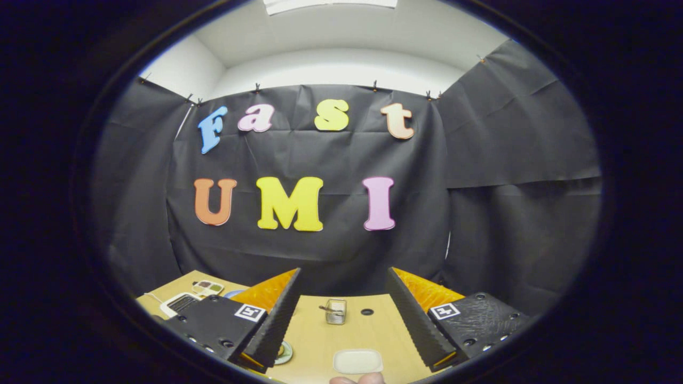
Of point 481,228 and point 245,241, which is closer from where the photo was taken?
point 481,228

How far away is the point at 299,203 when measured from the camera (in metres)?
0.856

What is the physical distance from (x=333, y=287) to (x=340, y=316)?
1.123 feet

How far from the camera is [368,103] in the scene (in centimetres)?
90.7

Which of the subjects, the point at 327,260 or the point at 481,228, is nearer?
the point at 481,228

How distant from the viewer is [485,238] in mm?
564

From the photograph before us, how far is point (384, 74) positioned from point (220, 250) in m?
1.737

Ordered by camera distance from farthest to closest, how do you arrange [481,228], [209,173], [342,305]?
1. [209,173]
2. [481,228]
3. [342,305]

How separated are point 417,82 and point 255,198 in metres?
1.422

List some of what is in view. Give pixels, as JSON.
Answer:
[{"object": "small shiny metal wire toaster", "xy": [335, 311]}, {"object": "light wooden table", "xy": [314, 341]}, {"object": "pale rounded-rectangle tray", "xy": [358, 361]}]

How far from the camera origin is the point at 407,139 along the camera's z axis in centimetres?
88.9

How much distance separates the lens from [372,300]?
677mm

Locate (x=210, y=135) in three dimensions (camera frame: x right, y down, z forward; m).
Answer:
(-0.912, -0.460, 0.802)

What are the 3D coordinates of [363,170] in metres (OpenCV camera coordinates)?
(0.085, -0.146, 0.883)

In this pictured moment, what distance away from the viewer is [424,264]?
2.755ft

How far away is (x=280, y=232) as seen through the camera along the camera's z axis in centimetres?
83.8

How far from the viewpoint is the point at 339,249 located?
2.767 ft

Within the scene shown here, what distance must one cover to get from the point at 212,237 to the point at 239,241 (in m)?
0.208
